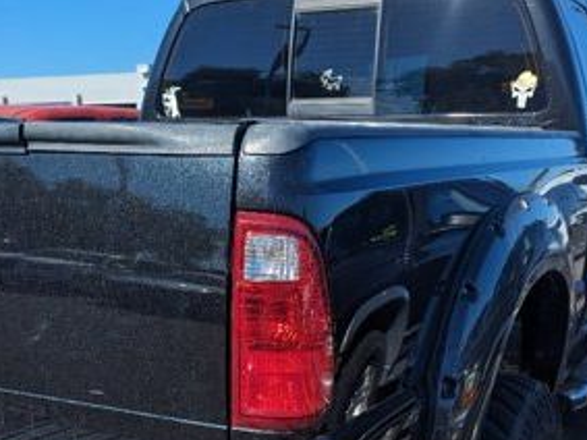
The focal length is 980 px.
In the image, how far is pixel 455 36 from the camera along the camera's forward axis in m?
3.94

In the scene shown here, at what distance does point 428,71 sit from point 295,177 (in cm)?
224

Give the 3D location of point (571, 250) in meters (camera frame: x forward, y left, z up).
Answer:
(3.47, -0.96, -0.11)

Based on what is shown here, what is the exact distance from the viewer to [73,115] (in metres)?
6.32

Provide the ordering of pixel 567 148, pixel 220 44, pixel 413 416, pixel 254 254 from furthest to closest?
pixel 220 44, pixel 567 148, pixel 413 416, pixel 254 254

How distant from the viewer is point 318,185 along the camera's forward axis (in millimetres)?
1901

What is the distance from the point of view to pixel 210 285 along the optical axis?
6.15 ft

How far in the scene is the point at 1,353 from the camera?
2.09m

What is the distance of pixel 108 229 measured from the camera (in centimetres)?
196

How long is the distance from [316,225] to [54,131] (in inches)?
23.1

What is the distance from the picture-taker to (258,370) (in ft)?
6.15

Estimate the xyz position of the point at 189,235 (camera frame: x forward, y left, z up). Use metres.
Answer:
(1.89, 0.20, -0.03)

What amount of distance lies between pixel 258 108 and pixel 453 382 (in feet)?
7.43

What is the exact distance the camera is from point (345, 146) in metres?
2.01

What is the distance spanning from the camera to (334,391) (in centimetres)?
191

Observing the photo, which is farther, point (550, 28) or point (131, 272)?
point (550, 28)

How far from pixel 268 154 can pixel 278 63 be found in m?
2.48

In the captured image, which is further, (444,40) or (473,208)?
(444,40)

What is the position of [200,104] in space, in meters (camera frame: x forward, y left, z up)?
(4.49, 0.43, 0.52)

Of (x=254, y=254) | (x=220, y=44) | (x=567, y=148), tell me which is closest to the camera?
(x=254, y=254)

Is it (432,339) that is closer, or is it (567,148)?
(432,339)

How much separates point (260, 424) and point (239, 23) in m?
2.79

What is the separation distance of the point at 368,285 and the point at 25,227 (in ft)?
2.38
